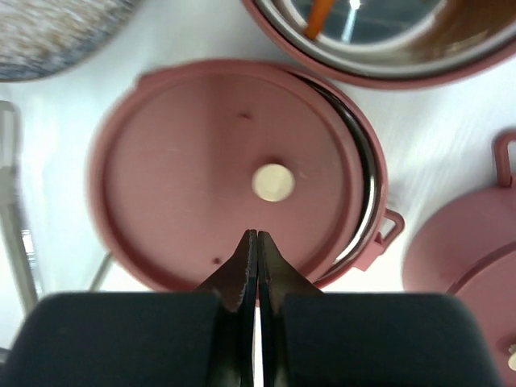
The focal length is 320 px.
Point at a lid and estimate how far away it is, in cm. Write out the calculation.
Pixel: (219, 148)
Opposite edges: (90, 182), (359, 163)
Span in the image = sqrt((359 - 90)**2 + (182 - 163)**2) = 270 px
Real span ~ 13.8 cm
Depth = focal length * real span / span in the image = 320 * 13.8 / 270 = 16.4 cm
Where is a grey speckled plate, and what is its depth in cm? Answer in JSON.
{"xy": [18, 66], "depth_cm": 21.3}
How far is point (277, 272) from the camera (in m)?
0.094
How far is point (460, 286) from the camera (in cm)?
18.1
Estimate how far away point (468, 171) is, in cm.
22.1
